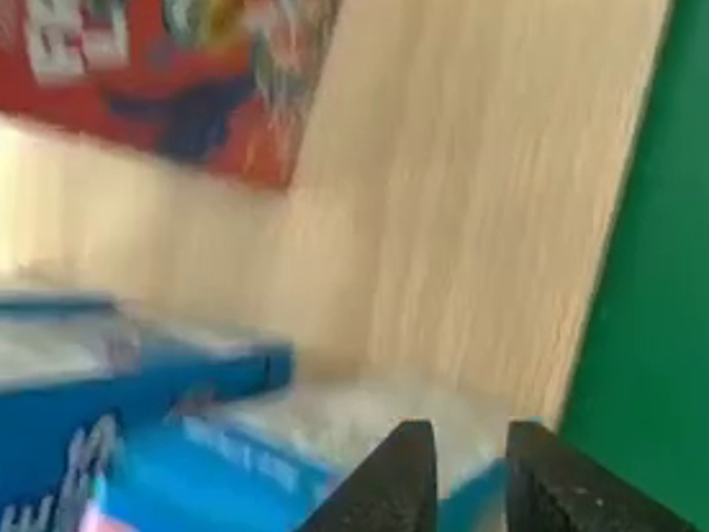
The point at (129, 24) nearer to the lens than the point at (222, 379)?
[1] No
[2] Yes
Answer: [2] Yes
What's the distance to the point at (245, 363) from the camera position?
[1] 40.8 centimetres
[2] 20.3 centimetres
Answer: [2] 20.3 centimetres
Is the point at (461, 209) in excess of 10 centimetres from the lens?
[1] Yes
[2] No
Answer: [1] Yes
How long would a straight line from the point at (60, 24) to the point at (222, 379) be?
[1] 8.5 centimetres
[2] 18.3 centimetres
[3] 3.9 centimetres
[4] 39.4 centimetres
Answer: [1] 8.5 centimetres
